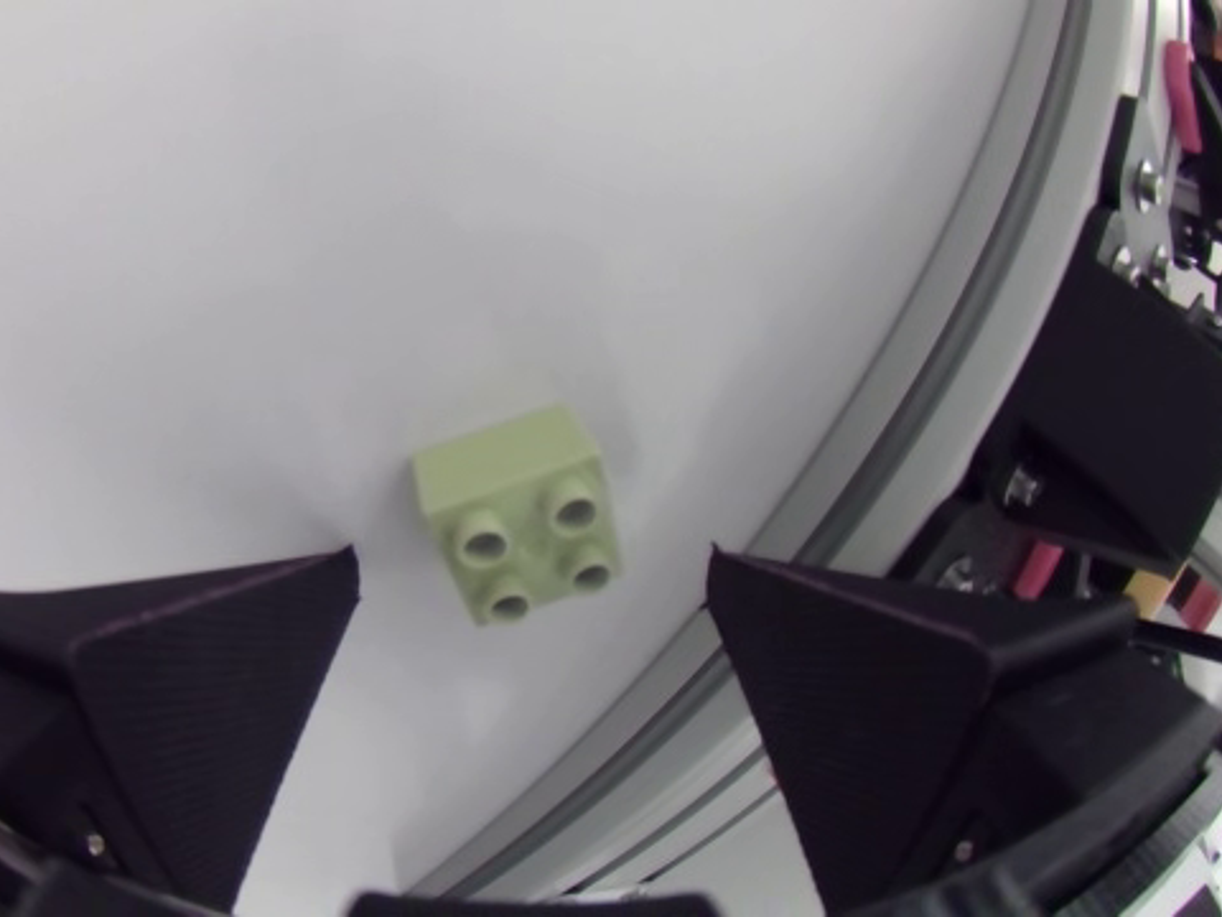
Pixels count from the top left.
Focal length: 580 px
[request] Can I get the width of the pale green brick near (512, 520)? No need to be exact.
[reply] approximately 30 millimeters
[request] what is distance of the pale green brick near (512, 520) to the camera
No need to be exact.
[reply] approximately 96 millimeters
